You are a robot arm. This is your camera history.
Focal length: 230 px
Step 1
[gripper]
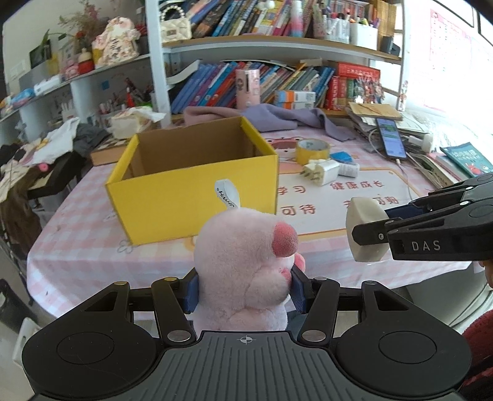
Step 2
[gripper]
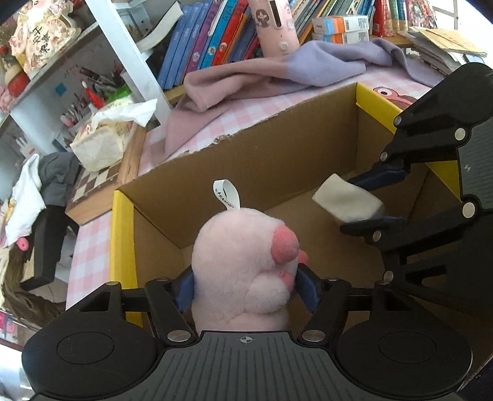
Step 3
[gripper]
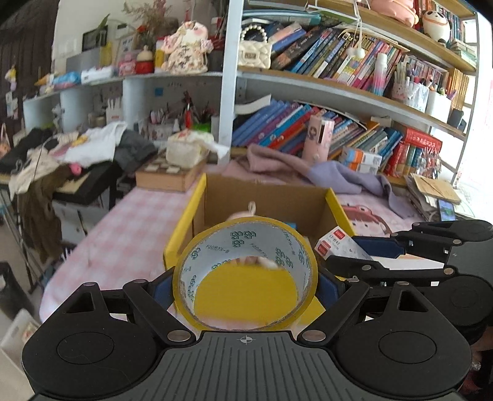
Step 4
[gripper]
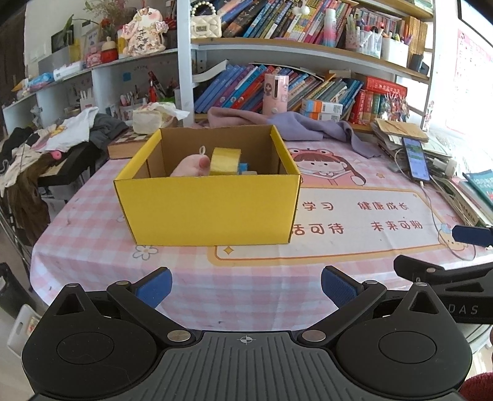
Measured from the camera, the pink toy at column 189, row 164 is 15.4 inches away.
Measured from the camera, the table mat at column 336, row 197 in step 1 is 16.7 inches away.
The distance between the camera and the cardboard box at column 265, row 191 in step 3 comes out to 16.3 inches.
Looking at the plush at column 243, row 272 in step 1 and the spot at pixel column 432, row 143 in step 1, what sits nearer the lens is the plush at column 243, row 272 in step 1.
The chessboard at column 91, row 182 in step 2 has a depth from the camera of 13.4 inches.
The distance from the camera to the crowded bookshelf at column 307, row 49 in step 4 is 24.7 inches.
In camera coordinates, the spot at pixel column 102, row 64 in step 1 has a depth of 21.7 inches.
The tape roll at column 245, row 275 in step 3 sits 9.2 inches from the camera.
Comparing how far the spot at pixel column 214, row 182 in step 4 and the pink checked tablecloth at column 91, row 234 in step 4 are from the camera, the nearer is the spot at pixel column 214, row 182 in step 4.
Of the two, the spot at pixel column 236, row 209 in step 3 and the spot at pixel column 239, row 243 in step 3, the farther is the spot at pixel column 236, row 209 in step 3.
